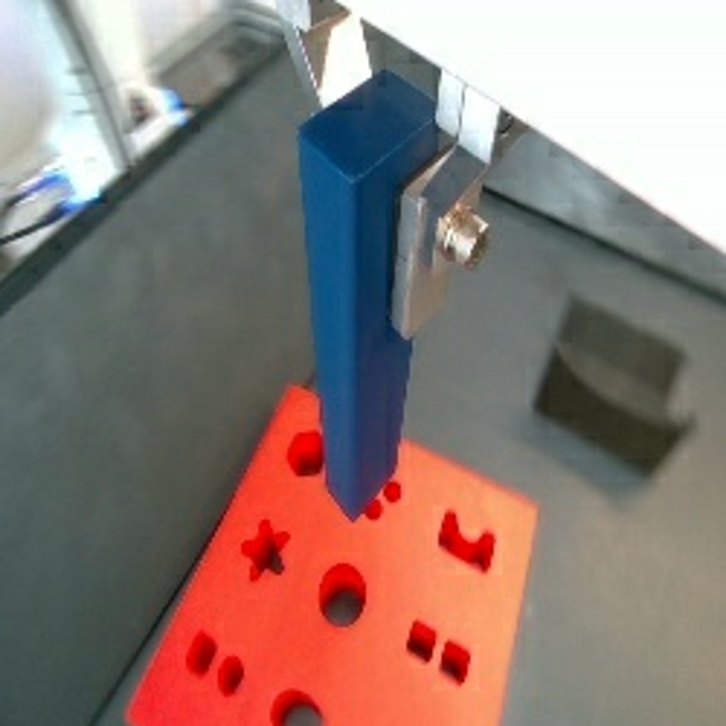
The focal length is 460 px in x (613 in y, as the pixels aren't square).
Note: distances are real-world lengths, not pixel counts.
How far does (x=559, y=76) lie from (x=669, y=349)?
1.570 ft

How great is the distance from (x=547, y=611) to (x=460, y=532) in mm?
96

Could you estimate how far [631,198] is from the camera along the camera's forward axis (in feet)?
1.840

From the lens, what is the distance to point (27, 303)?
0.327 meters

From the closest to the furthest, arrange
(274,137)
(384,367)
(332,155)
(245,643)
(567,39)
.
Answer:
(567,39) < (332,155) < (384,367) < (245,643) < (274,137)

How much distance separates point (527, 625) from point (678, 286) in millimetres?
381

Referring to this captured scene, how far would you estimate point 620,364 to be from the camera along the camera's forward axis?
482 millimetres

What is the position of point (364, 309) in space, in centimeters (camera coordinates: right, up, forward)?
(0.0, 1.2, 13.5)

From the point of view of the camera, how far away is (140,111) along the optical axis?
525 millimetres

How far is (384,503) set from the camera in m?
0.370

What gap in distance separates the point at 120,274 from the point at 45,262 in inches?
2.05

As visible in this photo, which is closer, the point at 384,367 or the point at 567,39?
the point at 567,39

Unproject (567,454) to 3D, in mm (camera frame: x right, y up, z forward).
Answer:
(200, -67, 446)

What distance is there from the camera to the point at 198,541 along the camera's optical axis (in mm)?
396

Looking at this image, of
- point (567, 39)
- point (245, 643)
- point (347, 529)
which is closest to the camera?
point (567, 39)

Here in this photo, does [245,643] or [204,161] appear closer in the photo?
[245,643]

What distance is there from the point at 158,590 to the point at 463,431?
299 mm

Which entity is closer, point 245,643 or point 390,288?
point 390,288

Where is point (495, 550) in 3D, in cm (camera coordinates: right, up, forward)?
(10.2, -10.9, 35.2)

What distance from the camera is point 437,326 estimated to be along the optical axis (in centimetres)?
52.4

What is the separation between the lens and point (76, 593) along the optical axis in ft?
1.102

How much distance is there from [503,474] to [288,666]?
237 mm

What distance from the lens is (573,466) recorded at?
1.446ft
